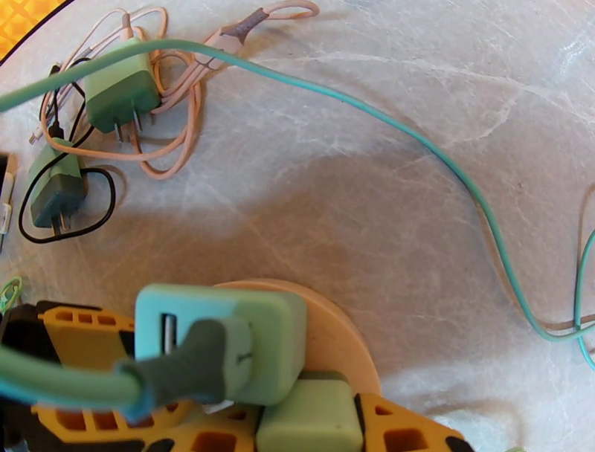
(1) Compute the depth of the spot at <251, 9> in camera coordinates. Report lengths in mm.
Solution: ~156 millimetres
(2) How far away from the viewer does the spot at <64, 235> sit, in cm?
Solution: ~14.7 centimetres
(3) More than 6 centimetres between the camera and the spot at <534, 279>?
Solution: Yes
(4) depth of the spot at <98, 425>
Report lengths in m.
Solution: ~0.064 metres
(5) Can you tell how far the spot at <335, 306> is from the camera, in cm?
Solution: ~13.0 centimetres
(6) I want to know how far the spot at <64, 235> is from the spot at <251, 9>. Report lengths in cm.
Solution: ~18.7 centimetres
